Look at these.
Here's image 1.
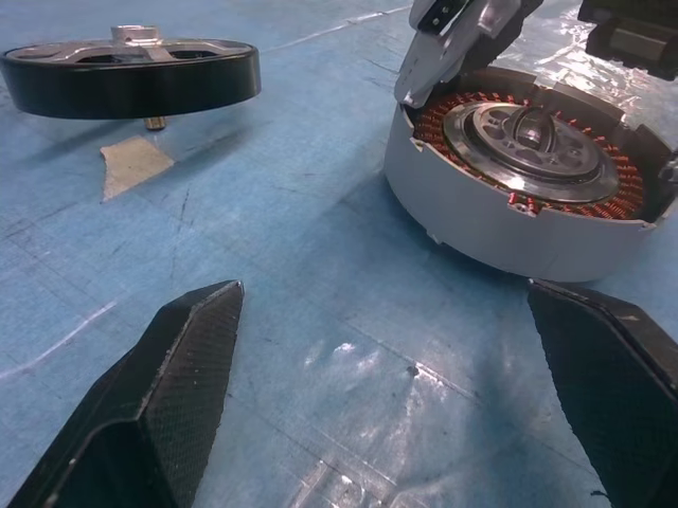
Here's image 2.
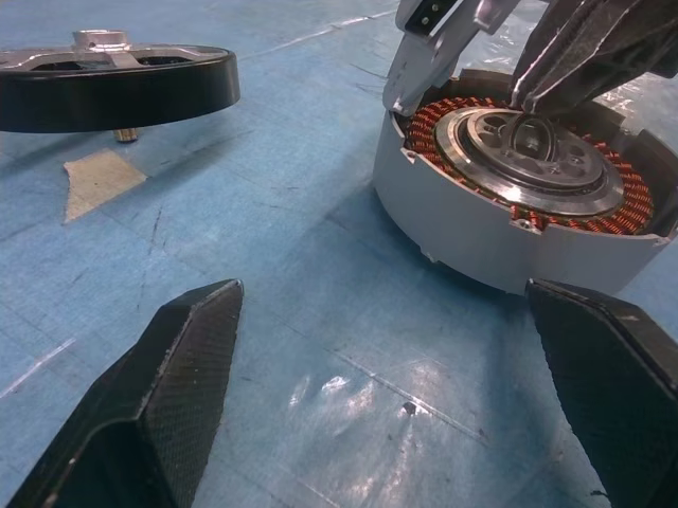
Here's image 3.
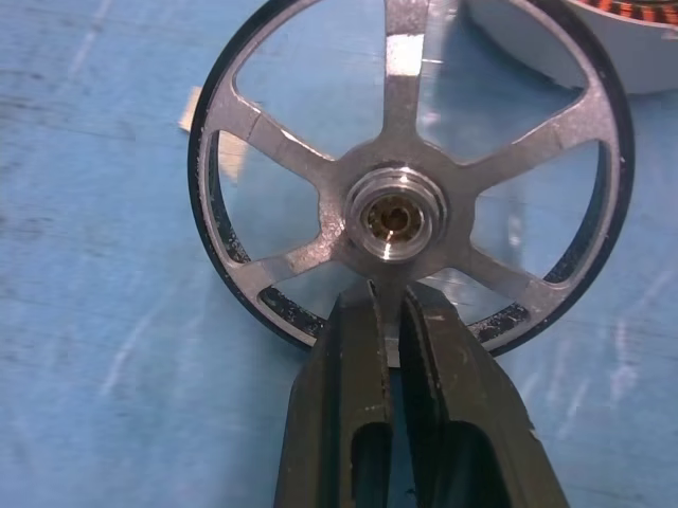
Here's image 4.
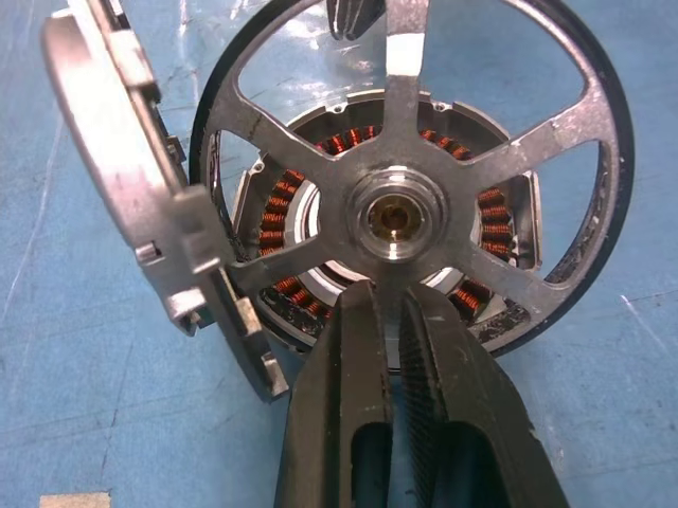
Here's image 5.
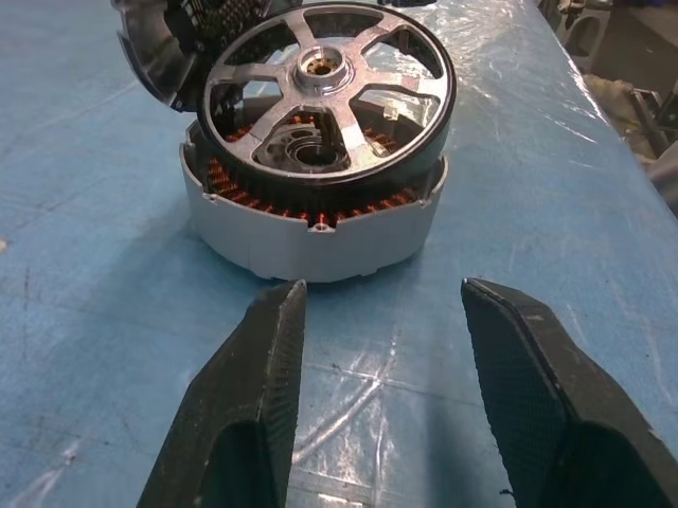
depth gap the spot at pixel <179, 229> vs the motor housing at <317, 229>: 3.9 cm
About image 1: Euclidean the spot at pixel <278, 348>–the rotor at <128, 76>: 8.8 cm
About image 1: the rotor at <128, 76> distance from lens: 11.6 cm
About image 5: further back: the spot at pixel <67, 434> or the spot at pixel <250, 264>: the spot at pixel <250, 264>
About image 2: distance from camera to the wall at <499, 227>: 9.8 cm
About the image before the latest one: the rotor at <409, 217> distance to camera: 8.8 cm
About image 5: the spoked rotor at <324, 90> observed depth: 12.7 cm
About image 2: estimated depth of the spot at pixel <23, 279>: 10.2 cm
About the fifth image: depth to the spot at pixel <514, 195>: 19.4 cm
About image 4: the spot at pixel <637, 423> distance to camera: 11.9 cm
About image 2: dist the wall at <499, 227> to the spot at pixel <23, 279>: 11.7 cm
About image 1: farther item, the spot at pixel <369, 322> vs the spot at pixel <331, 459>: the spot at pixel <369, 322>
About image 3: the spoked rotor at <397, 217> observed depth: 8.9 cm
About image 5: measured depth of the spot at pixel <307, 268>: 12.8 cm
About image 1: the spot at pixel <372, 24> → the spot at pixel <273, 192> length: 18.9 cm
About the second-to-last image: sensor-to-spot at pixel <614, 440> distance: 11.8 cm
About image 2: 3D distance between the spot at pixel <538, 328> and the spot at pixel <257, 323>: 6.6 cm
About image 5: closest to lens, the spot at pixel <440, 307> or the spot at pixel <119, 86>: the spot at pixel <440, 307>
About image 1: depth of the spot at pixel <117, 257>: 11.5 cm
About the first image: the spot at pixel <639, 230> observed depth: 10.7 cm
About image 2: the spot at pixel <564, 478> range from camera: 8.7 cm
